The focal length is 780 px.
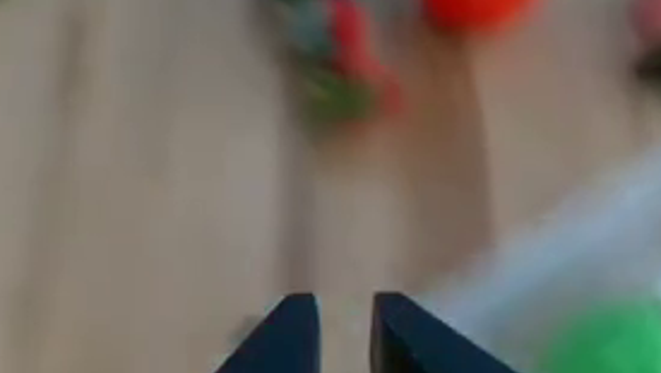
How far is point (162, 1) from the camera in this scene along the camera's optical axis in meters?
0.366

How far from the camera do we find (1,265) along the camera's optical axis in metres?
0.302

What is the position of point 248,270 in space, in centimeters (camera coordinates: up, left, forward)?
(-3.3, 3.3, 30.7)

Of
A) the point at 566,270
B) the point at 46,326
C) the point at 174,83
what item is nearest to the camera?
the point at 46,326

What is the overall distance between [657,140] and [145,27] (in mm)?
233

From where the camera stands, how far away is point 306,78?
0.334m

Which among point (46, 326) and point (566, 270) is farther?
point (566, 270)

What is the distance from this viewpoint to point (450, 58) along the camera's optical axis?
35.8 centimetres

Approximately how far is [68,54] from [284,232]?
0.133 metres

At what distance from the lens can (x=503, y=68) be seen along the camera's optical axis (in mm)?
358

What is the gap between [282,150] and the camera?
1.091ft

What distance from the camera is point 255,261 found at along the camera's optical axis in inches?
12.17

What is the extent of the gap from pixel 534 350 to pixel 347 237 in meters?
0.083

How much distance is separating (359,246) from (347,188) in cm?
2.6

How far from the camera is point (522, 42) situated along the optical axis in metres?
0.364

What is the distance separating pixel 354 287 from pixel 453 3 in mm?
132

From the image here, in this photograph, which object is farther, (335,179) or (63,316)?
(335,179)

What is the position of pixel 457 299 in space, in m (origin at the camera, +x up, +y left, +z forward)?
(-0.044, -0.049, 0.307)

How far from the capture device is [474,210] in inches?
12.80

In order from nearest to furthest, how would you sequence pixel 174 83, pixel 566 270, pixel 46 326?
pixel 46 326, pixel 566 270, pixel 174 83

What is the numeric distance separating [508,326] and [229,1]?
0.194 metres

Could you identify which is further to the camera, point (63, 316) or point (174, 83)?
point (174, 83)

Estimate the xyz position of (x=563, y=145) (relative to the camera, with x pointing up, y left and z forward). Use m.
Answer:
(0.017, -0.099, 0.341)
